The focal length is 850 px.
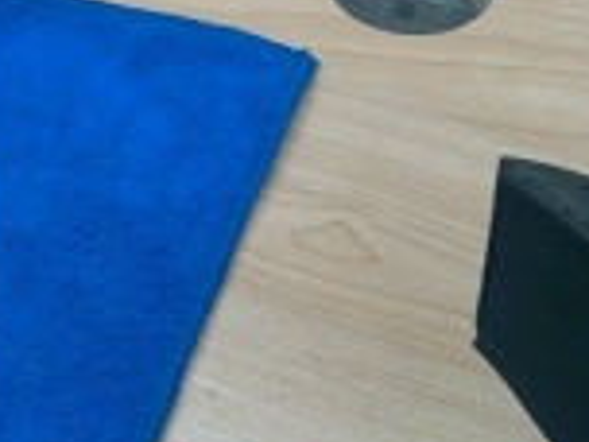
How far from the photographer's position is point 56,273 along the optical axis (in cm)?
19.7

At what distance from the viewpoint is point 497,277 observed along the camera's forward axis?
103 mm

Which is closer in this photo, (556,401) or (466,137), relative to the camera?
(556,401)

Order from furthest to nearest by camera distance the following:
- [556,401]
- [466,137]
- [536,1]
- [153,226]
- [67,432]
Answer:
[536,1] > [466,137] > [153,226] > [67,432] > [556,401]

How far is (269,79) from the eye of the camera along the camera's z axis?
0.235 metres

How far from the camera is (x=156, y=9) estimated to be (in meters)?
0.252

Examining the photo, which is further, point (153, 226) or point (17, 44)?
point (17, 44)

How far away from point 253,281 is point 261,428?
1.39 inches

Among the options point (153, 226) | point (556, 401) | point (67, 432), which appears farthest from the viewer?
point (153, 226)

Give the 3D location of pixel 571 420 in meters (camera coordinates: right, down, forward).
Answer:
(0.027, 0.020, 0.092)

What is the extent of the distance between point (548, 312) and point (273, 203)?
0.125m

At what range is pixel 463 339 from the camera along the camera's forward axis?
19.8 cm

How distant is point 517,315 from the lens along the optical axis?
99 millimetres

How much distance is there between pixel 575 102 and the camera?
0.780 feet

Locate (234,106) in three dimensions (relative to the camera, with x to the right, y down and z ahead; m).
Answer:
(-0.017, -0.031, 0.229)

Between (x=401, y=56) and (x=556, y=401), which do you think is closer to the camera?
(x=556, y=401)

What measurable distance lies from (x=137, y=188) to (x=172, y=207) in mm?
11

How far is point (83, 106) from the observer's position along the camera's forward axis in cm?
22.7

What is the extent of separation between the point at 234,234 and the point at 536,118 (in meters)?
0.088

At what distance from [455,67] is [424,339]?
8.5 cm

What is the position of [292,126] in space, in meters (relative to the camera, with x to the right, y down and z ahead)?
(-0.001, -0.026, 0.228)

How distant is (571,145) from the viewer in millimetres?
230

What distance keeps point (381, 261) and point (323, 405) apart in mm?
39
